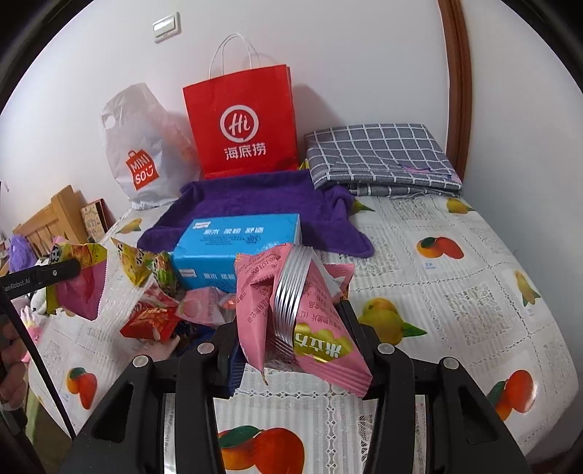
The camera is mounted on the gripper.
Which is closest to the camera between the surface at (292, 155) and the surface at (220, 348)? the surface at (220, 348)
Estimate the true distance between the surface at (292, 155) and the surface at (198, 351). 18.1 in
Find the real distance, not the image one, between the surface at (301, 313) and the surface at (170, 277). 9.3 in
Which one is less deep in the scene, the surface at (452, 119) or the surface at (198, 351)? the surface at (198, 351)
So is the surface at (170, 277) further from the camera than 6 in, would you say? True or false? true
